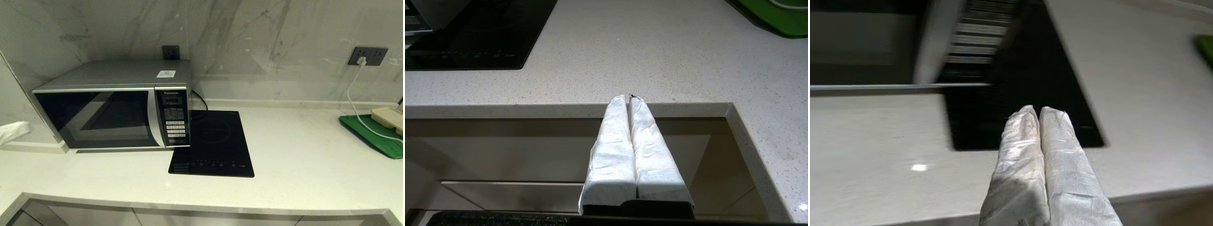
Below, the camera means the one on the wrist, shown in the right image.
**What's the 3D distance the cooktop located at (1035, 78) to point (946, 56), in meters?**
0.225 m.

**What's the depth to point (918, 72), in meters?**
0.481 m.

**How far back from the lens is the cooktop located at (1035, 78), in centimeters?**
65.5 cm.

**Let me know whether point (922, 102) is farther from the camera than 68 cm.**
No.

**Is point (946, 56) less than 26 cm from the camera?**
No.

